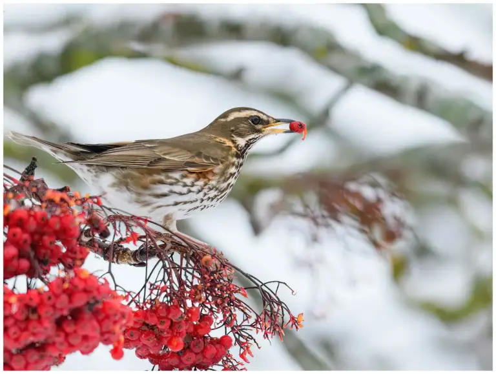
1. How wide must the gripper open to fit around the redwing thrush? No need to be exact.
75 millimeters
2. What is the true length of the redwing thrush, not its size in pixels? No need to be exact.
208 millimeters
